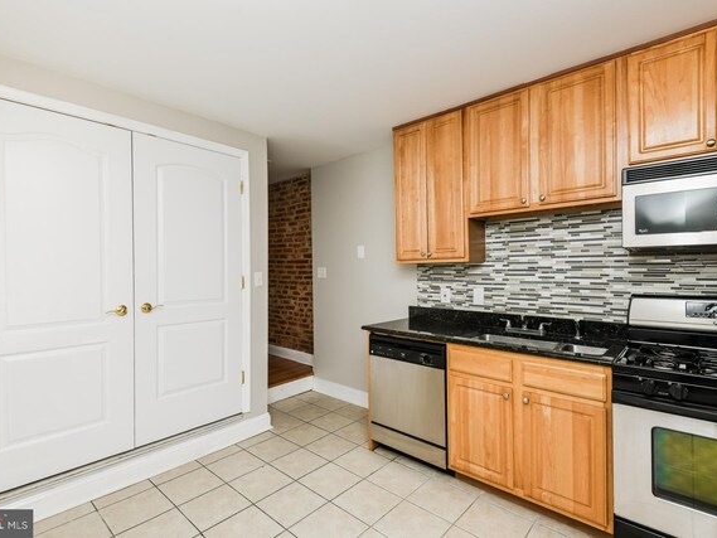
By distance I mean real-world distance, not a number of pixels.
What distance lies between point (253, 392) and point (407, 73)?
2.60 meters

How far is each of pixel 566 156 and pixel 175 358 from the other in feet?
9.26

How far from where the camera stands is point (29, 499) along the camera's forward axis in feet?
6.34

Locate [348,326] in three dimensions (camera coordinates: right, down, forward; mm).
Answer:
(-109, 599, 3850)

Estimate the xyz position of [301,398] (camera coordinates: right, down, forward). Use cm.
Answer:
(-60, 136, 389)

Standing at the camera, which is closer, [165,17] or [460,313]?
[165,17]

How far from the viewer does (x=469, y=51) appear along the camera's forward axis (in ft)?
6.46

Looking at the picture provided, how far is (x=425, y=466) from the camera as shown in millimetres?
2544

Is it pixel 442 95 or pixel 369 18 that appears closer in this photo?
pixel 369 18

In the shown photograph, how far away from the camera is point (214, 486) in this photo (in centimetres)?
230

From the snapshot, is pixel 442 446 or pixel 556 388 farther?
pixel 442 446

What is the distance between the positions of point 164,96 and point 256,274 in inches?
56.1

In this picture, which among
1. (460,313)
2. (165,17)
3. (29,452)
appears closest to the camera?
(165,17)

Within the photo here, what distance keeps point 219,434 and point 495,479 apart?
1.94 m

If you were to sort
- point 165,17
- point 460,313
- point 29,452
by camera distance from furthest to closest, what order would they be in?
1. point 460,313
2. point 29,452
3. point 165,17

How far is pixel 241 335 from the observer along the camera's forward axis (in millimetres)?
2999

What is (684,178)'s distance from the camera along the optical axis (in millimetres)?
1801

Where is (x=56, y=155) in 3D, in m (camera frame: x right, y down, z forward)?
(-1.73, -0.65, 2.08)

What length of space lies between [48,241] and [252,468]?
188cm

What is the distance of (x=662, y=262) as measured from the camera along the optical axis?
2.10m

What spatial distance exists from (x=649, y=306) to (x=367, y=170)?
2452mm

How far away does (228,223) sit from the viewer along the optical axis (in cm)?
290

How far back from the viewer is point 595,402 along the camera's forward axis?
5.91 ft
